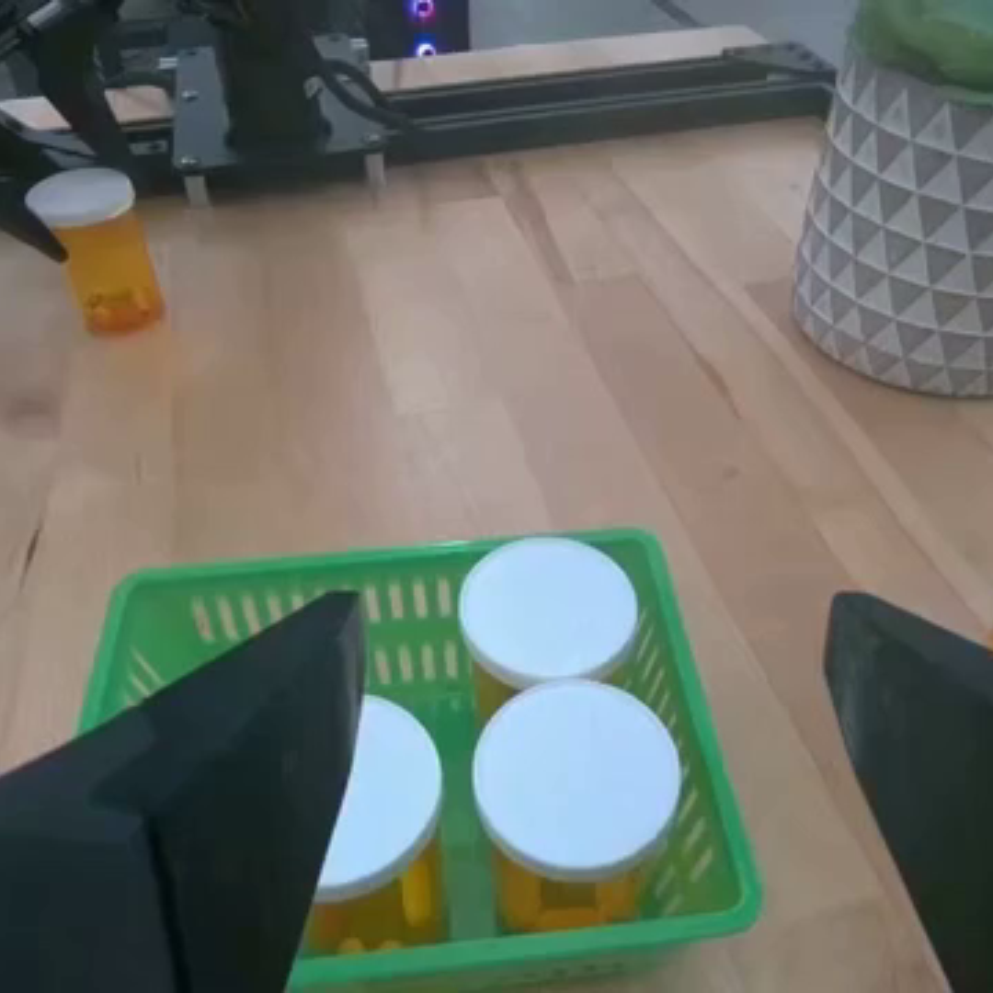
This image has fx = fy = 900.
Who's closer to the camera, the white cap at (575, 754) or the basket at (183, 610)?
Answer: The white cap.
Quick one: is the white cap at (575, 754) under 3 centimetres wide? Yes or no?
Answer: No.
Tell me the distance from the viewpoint to the pill bottle at (544, 602). (Unit: cm) Roughly is fine. Spell it out.
Answer: Twenty-three centimetres.
For a 9 centimetres opening, is the pill bottle at (544, 602) narrow enough? Yes or no?
Answer: Yes.
